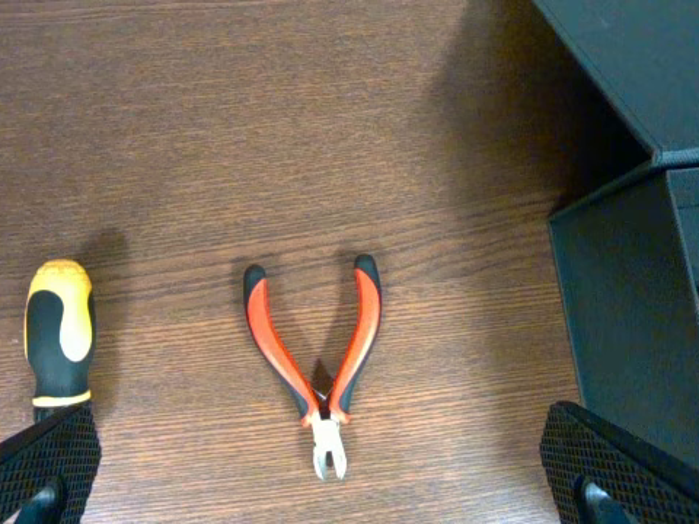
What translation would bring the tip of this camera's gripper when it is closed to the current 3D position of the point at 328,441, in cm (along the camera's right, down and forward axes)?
(-0.4, 5.2, 13.1)

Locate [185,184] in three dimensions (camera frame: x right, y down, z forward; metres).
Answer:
(-0.088, -0.042, 0.248)

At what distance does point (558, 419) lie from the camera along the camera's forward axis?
0.092 metres

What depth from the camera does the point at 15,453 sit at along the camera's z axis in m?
0.069

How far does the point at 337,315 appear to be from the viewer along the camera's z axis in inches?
9.63

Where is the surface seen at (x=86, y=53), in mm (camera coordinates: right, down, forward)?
(-147, -117, 255)

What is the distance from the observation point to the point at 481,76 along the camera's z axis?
27.2 centimetres

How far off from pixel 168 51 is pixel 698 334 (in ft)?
0.921

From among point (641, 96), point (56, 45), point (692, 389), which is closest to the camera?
point (692, 389)

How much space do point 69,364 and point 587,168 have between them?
0.283m

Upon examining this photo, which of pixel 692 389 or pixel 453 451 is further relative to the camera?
pixel 453 451

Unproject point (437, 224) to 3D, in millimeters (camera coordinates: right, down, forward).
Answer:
(47, -20, 257)

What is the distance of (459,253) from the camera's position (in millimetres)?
255

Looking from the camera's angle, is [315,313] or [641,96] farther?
[315,313]

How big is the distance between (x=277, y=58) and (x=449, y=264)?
14.9 cm

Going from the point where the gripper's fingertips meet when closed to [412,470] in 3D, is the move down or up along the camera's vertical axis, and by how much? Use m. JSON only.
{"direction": "down", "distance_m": 0.070}

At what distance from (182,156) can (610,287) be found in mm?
220

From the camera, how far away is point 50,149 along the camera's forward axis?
24.5cm

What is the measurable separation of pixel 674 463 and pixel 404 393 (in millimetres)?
178

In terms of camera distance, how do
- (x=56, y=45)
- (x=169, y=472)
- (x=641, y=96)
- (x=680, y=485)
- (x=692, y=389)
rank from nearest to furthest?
(x=680, y=485) < (x=692, y=389) < (x=641, y=96) < (x=169, y=472) < (x=56, y=45)

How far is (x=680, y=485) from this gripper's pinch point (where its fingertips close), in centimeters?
5.9

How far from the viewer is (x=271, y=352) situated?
0.742 feet

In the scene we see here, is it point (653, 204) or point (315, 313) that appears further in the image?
point (315, 313)

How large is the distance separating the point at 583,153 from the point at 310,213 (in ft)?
0.511

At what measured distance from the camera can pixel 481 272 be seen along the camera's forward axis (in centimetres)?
25.5

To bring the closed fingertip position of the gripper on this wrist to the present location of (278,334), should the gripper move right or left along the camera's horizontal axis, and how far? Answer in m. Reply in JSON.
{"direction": "left", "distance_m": 0.030}

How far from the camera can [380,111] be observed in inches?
10.39
